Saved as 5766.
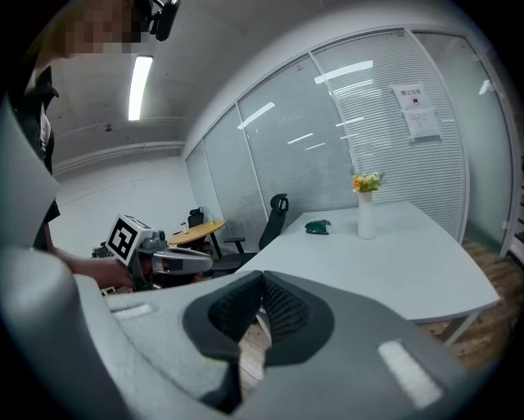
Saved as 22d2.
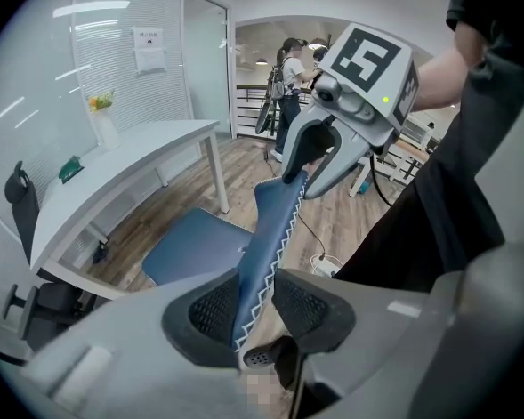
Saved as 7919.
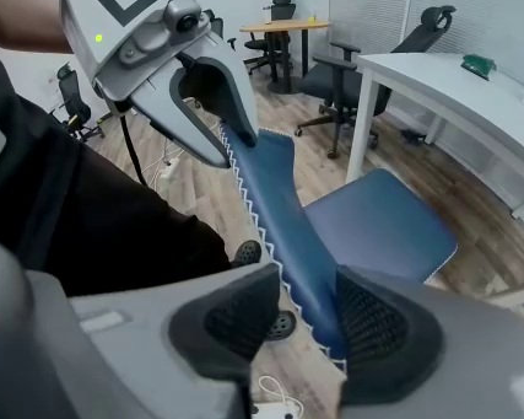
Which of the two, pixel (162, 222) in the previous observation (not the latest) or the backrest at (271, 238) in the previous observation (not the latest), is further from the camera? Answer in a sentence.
Between pixel (162, 222) in the previous observation (not the latest) and the backrest at (271, 238) in the previous observation (not the latest), the one lying at greater depth is pixel (162, 222) in the previous observation (not the latest).

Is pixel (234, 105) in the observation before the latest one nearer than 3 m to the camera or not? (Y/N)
Y

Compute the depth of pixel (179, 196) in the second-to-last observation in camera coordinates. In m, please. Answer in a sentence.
The z-distance from the camera to pixel (179, 196) in the second-to-last observation is 1.29 m.

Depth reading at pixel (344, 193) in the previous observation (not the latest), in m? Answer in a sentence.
The camera is separated from pixel (344, 193) in the previous observation (not the latest) by 1.45 m.

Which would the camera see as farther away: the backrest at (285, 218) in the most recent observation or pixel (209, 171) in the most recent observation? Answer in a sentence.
Between the backrest at (285, 218) in the most recent observation and pixel (209, 171) in the most recent observation, the object deeper in the scene is pixel (209, 171) in the most recent observation.

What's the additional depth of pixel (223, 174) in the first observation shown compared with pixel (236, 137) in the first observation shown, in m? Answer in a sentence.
The difference in camera distance, pixel (223, 174) in the first observation shown minus pixel (236, 137) in the first observation shown, is 0.39 m.

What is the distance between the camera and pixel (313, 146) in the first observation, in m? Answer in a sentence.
Looking through the camera, pixel (313, 146) in the first observation is about 1.06 m away.

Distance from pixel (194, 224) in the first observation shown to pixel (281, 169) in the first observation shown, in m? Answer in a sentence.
The direct distance between pixel (281, 169) in the first observation shown and pixel (194, 224) in the first observation shown works out to 2.35 m.

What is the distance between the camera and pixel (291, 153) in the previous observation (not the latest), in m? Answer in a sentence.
The distance between the lens and pixel (291, 153) in the previous observation (not the latest) is 0.17 m.

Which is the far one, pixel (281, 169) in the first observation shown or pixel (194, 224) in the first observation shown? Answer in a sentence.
When pixel (281, 169) in the first observation shown and pixel (194, 224) in the first observation shown are compared by camera distance, the farther is pixel (194, 224) in the first observation shown.

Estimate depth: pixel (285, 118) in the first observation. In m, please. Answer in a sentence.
In camera coordinates, pixel (285, 118) in the first observation has a depth of 1.12 m.

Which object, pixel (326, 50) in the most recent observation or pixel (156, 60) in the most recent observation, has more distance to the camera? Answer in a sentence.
Of pixel (326, 50) in the most recent observation and pixel (156, 60) in the most recent observation, the more remote from the camera is pixel (326, 50) in the most recent observation.

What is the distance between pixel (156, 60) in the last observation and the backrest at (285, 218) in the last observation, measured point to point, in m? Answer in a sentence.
The backrest at (285, 218) in the last observation lies at a distance from pixel (156, 60) in the last observation of about 0.16 m.

